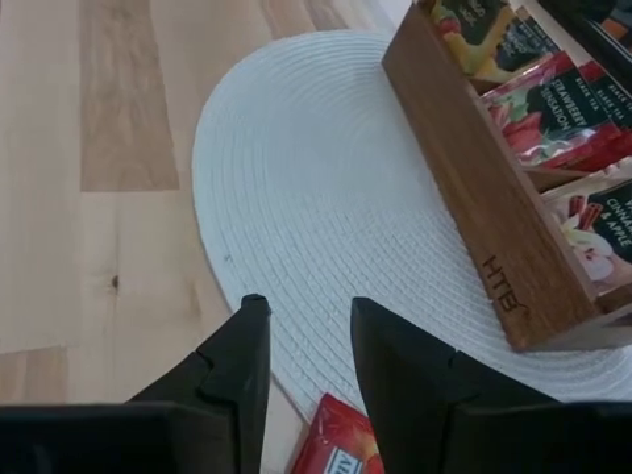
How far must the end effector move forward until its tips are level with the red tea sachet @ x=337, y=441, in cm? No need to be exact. 2cm
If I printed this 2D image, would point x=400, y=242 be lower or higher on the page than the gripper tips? Higher
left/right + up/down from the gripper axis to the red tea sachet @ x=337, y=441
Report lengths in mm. Right: 13mm, down: 65mm
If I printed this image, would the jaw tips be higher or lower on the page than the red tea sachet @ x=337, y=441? Higher
